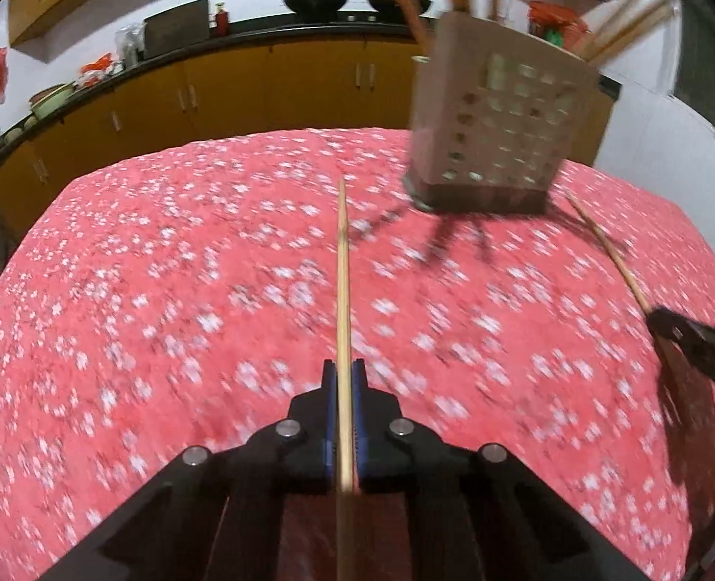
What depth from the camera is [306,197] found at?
0.217 metres

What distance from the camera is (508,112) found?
0.152 metres

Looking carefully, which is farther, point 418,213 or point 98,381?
point 418,213

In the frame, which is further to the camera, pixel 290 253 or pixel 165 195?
pixel 165 195

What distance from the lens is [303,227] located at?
0.194 metres

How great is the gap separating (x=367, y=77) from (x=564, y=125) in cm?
117.0

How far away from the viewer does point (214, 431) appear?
0.353ft

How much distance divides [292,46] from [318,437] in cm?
131.7

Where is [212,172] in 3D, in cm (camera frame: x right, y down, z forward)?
(-13.6, -11.3, 24.6)

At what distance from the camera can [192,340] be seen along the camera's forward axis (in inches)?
5.32

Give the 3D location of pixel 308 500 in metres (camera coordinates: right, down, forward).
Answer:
(-0.018, 0.080, 0.094)

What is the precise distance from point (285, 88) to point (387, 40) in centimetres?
47.3

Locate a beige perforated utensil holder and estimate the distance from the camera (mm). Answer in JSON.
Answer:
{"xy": [497, 118], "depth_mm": 156}

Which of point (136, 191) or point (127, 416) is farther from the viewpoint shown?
point (136, 191)

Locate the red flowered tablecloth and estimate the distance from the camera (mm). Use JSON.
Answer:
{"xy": [148, 295], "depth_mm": 152}

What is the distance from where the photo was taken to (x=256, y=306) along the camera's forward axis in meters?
0.151

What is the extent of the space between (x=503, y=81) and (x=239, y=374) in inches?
8.58

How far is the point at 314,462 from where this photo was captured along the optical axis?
6.2cm

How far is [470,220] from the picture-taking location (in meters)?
0.209

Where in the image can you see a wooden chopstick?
(343,280)
